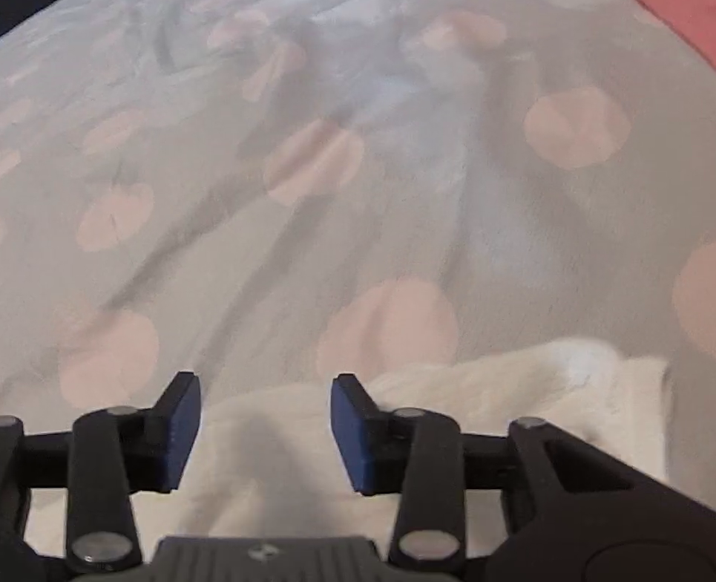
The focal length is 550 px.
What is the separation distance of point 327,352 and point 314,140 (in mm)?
167

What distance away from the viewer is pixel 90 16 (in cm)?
77.8

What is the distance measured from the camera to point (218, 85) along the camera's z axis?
466mm

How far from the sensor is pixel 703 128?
0.934 feet

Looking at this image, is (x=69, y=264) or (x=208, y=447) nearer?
(x=208, y=447)

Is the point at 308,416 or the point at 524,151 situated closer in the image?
the point at 308,416

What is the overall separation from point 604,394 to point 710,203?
12.9 cm

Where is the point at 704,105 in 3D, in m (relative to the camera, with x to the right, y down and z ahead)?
(0.229, -0.112, 0.295)

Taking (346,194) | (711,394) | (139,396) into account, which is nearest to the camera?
(711,394)

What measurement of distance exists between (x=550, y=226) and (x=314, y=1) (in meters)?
0.38

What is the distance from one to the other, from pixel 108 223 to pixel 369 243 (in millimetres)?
211

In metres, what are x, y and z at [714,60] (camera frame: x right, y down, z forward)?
(0.260, -0.153, 0.310)

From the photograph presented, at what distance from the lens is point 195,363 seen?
28.8 centimetres

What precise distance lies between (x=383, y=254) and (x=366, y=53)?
21.3 centimetres

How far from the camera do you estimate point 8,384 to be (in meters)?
0.32

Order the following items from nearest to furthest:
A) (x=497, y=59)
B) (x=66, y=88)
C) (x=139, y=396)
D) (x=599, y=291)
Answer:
(x=599, y=291), (x=139, y=396), (x=497, y=59), (x=66, y=88)

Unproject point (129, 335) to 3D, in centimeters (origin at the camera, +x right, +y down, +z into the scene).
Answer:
(-13.5, 2.8, 31.3)

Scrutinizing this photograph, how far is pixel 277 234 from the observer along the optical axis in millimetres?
329

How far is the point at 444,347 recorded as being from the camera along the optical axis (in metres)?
0.26

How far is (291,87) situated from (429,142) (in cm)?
14.6

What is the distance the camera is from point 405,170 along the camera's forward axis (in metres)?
0.33

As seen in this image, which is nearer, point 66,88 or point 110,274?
point 110,274

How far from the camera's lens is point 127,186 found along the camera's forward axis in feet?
1.34
